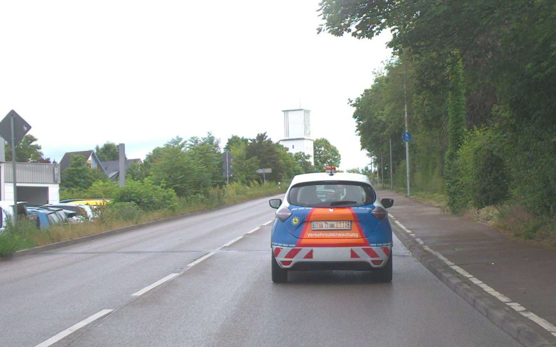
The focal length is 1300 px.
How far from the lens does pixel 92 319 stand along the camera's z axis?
13.8m

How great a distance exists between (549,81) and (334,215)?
29.0 ft

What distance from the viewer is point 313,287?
17480mm

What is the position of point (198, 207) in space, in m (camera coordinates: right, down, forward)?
(-3.27, 1.39, 53.62)

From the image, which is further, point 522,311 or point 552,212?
point 552,212

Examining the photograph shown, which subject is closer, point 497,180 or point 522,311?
point 522,311

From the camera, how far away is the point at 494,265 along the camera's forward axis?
63.4 feet

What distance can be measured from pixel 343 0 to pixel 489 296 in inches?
375

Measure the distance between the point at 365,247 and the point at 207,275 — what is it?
12.5ft

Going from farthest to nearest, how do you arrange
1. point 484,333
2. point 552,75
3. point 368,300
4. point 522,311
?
point 552,75 → point 368,300 → point 522,311 → point 484,333

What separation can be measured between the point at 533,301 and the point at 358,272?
349cm

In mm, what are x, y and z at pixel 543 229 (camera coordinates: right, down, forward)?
(5188, 1083, 25383)

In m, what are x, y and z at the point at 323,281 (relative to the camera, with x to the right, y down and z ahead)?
(0.61, 1.42, 17.20)

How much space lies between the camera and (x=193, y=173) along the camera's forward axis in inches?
2325

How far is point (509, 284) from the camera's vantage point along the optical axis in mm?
16513

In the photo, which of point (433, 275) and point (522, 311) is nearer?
point (522, 311)

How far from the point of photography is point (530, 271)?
59.4ft

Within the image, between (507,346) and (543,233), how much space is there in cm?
1468

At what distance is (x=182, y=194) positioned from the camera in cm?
4957

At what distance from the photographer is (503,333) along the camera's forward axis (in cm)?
1243

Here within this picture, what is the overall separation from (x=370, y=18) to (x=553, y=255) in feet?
20.5

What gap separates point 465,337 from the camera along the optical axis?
12277 mm

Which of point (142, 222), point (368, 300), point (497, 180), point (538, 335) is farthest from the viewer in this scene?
point (142, 222)
